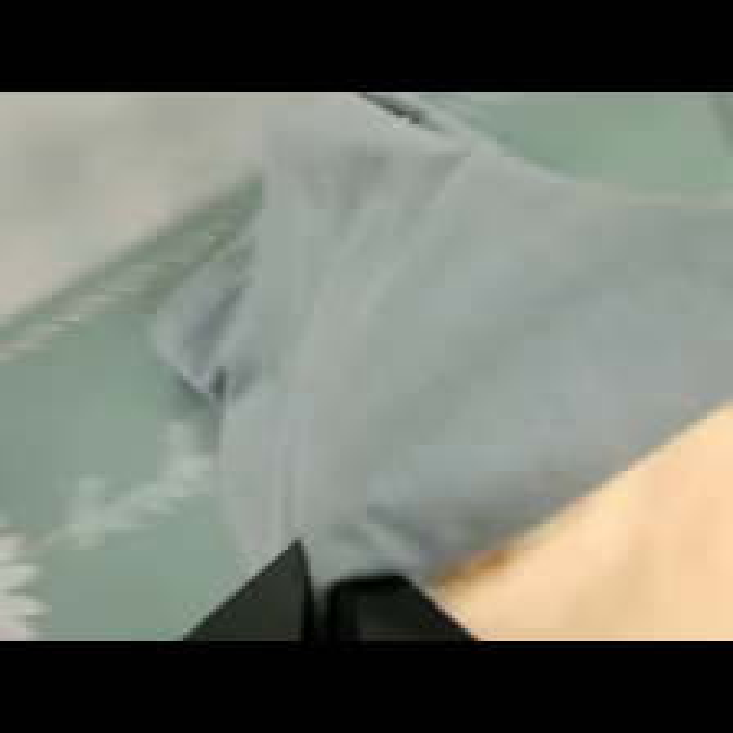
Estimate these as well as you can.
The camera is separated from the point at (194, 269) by 432 millimeters.
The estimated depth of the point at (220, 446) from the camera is 432 millimeters.
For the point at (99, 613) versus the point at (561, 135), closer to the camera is the point at (561, 135).
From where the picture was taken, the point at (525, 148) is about 392 millimeters away.
